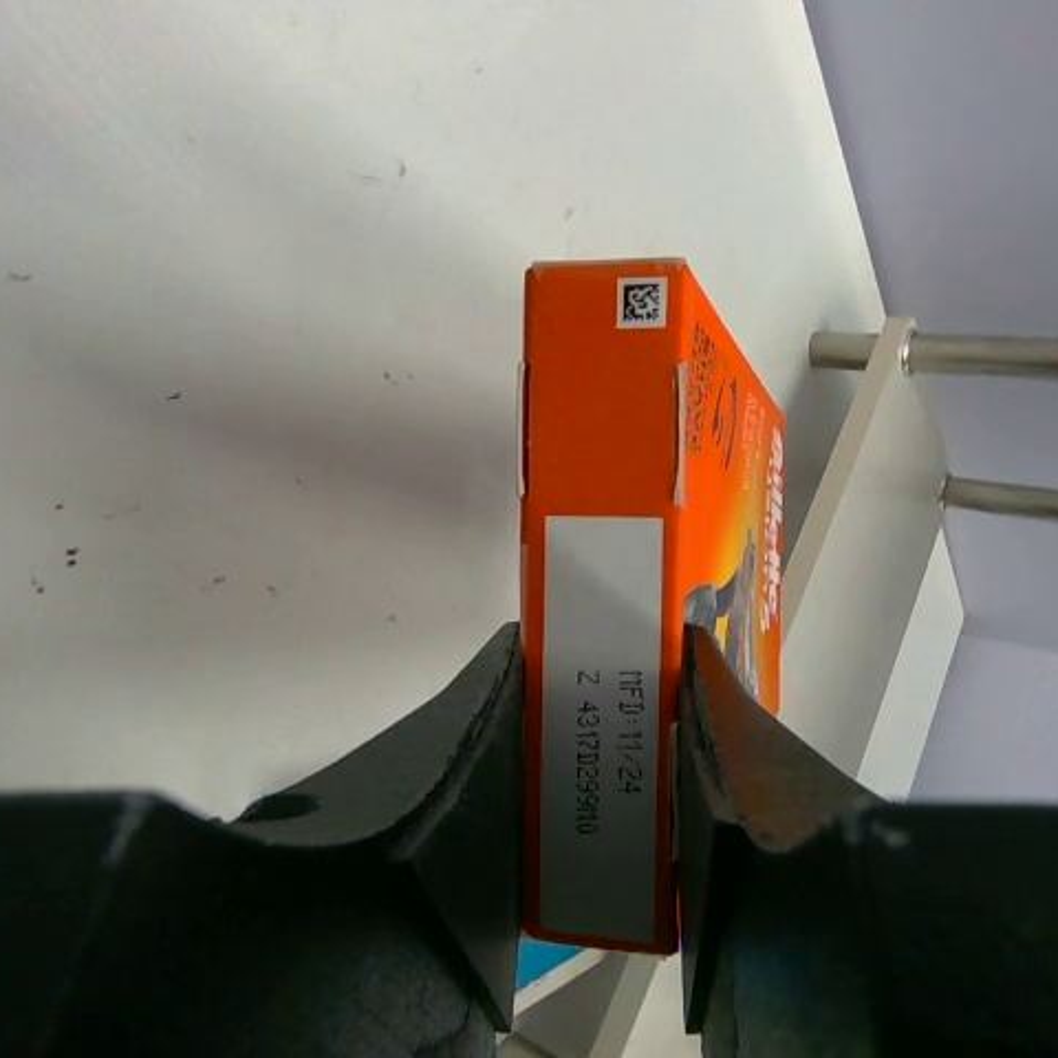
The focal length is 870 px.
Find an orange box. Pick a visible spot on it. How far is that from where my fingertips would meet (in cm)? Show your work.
Where the fingertips would meet: at (612, 639), depth ≈ 14.9 cm
Orange box: at (653, 428), depth ≈ 11.9 cm
Ahead = object depth - fingertip depth = 11.9 - 14.9 = -3.0 cm
Right of the fingertips ≈ 0.7 cm
Down from the fingertips ≈ -3.2 cm
Straight-line distance = √(ahead² + right² + down²) = √((-3.0)² + 0.7² + (-3.2)²) = 4.4 cm
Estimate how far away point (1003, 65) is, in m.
0.490
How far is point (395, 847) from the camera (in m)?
0.061
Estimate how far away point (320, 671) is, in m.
0.300
